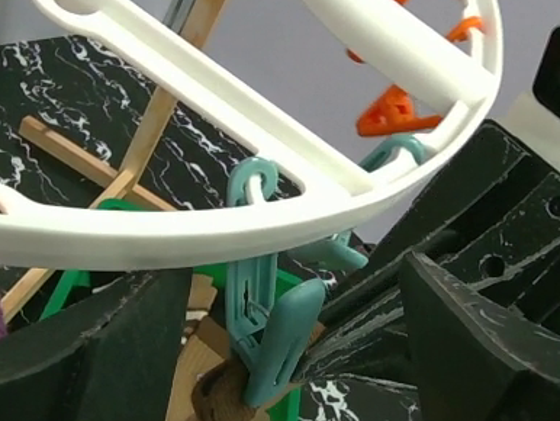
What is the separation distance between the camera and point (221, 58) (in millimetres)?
945

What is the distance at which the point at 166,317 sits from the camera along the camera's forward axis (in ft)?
0.430

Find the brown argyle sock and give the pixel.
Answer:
(215, 398)

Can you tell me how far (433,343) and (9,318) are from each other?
0.456 metres

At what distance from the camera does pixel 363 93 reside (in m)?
0.820

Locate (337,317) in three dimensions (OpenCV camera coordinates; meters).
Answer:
(0.020, 0.038, 0.201)

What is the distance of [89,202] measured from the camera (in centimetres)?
65.4

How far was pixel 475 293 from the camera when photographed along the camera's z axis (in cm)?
11.2

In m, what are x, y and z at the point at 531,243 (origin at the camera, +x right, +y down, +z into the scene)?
(0.089, 0.011, 0.196)

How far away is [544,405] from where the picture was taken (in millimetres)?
65

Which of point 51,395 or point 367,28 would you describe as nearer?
point 51,395

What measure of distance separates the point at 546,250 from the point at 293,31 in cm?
72.0

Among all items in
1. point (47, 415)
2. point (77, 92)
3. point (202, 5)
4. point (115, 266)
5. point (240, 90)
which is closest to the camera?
point (47, 415)

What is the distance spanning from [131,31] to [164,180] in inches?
23.54

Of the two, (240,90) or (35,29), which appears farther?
(35,29)

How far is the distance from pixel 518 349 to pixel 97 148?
0.688 metres

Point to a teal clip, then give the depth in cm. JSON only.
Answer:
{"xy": [270, 325], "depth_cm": 17.5}

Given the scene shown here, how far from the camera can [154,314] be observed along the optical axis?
0.121 meters

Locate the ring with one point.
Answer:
[125, 224]

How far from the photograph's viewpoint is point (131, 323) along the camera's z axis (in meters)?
0.104
